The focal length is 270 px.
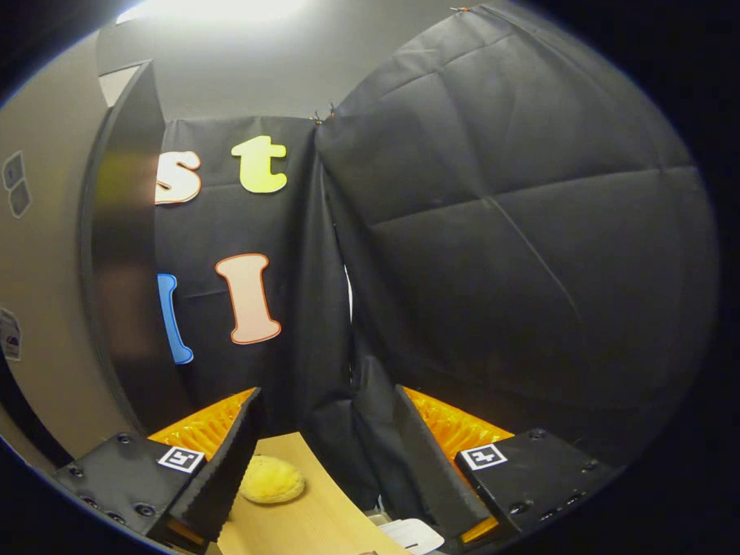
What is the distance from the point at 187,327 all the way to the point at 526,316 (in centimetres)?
81.8

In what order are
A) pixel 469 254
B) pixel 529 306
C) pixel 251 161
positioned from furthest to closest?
pixel 251 161
pixel 469 254
pixel 529 306

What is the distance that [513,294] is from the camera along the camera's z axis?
378 millimetres

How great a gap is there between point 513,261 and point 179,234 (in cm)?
83.9

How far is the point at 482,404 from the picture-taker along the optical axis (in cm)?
45.0

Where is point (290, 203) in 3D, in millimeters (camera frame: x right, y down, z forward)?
(-272, -300, 860)

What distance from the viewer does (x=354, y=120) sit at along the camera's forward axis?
0.681 meters

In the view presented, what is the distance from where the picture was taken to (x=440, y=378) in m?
0.551

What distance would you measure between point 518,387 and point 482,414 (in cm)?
13.0

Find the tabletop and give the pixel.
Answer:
(302, 530)

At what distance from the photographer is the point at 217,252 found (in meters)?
0.698

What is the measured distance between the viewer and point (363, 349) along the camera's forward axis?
869mm

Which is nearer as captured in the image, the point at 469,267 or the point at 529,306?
the point at 529,306

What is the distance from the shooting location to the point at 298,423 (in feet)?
2.722

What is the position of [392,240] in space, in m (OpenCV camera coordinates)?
(0.055, -0.097, 0.607)

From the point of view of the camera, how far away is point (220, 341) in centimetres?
67.6

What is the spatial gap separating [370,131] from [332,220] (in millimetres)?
376

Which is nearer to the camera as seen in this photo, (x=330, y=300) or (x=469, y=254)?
(x=469, y=254)
